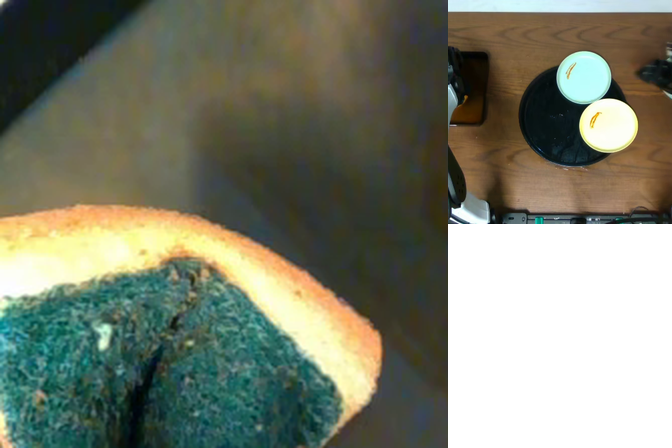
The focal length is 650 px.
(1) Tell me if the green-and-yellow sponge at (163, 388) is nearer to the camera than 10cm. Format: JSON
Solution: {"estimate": true}
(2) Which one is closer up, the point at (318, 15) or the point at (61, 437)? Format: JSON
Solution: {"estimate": "point at (61, 437)"}
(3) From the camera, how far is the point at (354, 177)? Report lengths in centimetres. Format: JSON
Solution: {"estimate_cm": 19.2}
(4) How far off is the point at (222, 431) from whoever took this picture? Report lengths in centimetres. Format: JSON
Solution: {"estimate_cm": 7.5}
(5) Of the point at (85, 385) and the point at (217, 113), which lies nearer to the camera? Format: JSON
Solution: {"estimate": "point at (85, 385)"}
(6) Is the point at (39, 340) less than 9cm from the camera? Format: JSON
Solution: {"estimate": true}
